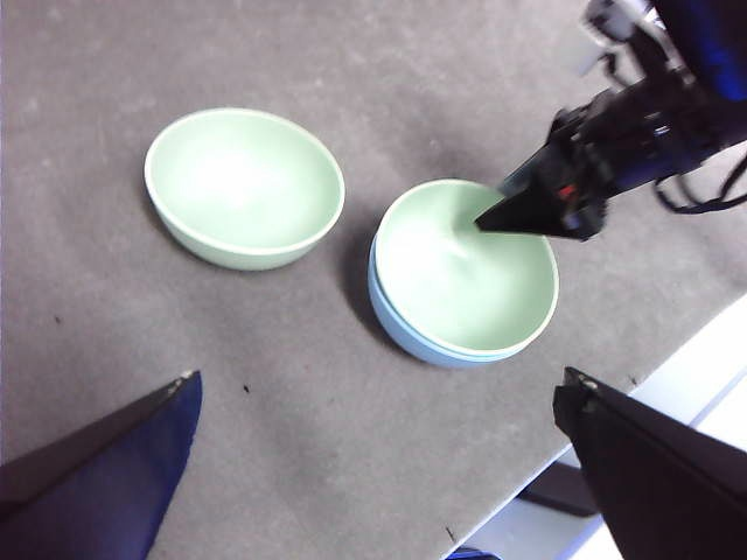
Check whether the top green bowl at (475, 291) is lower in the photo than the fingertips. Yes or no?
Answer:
no
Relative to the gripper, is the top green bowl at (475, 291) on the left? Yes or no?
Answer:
no
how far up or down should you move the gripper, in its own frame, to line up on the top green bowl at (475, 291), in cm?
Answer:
down by 8.7 cm
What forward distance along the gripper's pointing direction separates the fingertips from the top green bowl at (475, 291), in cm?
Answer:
28.6 cm
